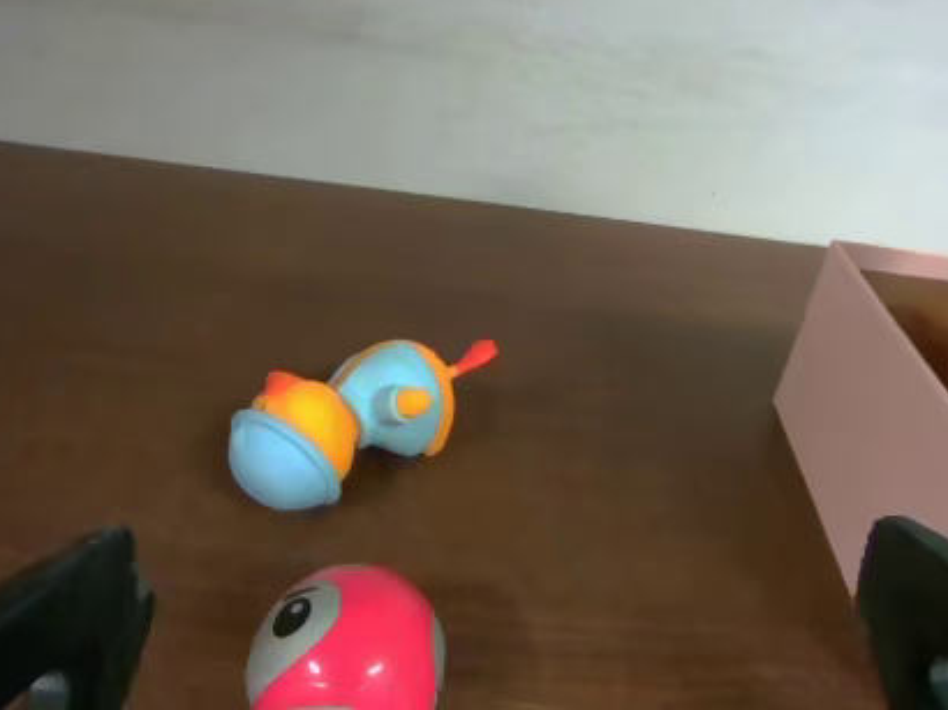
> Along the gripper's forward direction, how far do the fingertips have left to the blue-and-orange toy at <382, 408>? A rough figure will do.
about 0.20 metres
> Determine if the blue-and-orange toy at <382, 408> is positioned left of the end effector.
yes
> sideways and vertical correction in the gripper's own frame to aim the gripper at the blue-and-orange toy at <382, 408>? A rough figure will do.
left 0.06 metres, down 0.12 metres
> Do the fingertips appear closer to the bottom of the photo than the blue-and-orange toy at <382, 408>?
yes
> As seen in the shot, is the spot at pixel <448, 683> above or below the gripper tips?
below
